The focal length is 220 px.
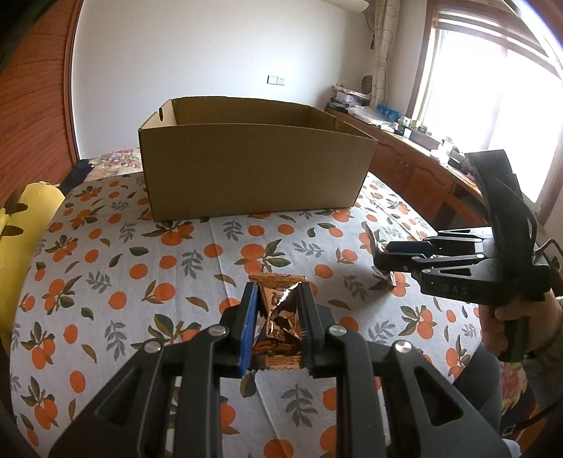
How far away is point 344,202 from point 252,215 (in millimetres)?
149

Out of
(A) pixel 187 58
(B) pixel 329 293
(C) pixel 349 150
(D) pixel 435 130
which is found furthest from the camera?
(D) pixel 435 130

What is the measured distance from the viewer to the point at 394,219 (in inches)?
13.77

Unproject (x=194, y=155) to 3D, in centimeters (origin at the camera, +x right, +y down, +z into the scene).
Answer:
(-8.9, -8.1, 20.3)

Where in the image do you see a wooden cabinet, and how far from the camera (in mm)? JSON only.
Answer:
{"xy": [415, 166], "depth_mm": 1223}

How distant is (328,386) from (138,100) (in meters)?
2.12

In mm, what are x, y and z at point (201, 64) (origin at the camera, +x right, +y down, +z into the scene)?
(-663, -1427, 1324)

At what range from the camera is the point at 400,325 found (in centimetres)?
19.0

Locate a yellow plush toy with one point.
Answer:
[25, 226]

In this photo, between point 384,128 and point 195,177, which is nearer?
point 195,177

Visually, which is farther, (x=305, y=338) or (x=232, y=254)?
(x=232, y=254)

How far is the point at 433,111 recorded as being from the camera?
1369mm

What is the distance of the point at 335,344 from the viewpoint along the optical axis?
73mm

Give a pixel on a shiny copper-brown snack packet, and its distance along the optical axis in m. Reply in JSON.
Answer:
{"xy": [280, 317], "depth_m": 0.107}

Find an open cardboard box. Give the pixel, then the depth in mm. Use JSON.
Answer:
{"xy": [253, 169], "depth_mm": 241}

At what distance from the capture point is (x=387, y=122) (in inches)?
59.41

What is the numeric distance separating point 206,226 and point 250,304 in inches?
7.15

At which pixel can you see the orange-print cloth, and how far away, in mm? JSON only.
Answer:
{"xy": [141, 282], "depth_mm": 179}

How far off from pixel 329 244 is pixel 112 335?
0.858 feet

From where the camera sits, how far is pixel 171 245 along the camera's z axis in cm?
22.3

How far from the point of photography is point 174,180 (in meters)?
0.21

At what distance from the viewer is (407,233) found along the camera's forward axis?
0.33 m
